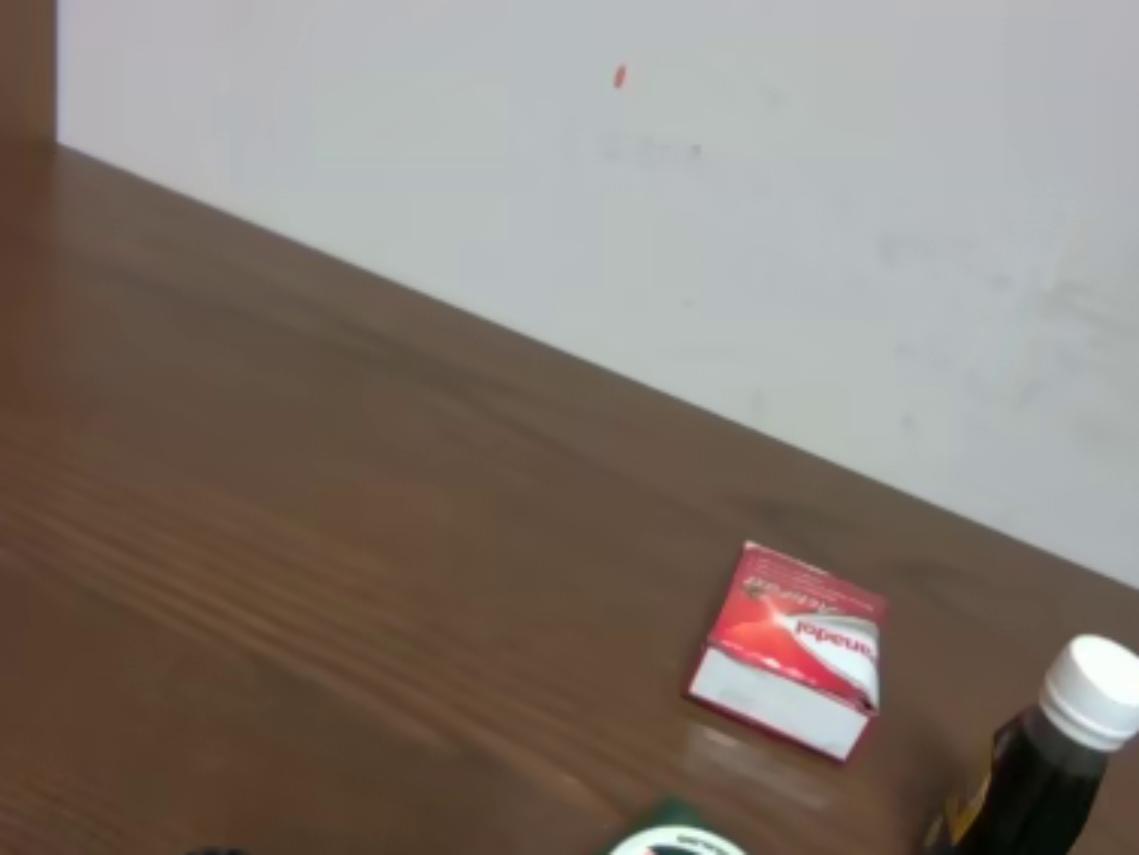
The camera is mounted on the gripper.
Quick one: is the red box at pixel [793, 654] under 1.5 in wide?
no
